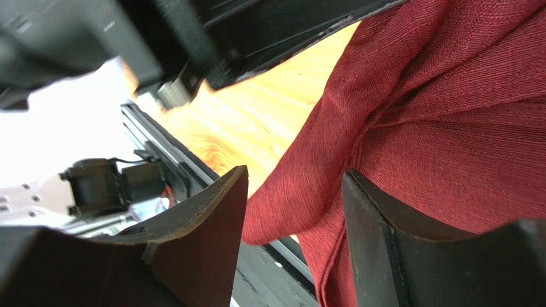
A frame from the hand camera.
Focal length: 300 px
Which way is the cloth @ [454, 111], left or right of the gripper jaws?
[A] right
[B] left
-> [A] right
